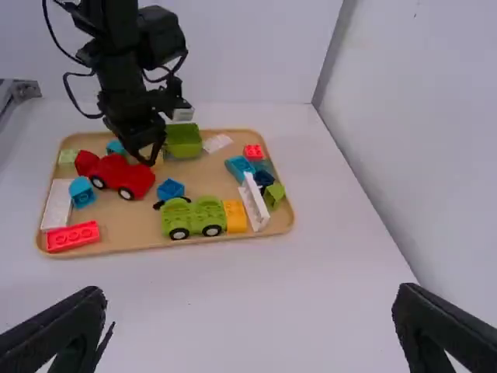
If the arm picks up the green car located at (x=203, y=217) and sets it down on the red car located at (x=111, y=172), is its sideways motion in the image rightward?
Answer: No.
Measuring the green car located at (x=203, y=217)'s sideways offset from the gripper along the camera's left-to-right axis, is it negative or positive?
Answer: Negative.
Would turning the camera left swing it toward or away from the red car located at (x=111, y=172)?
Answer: Toward.
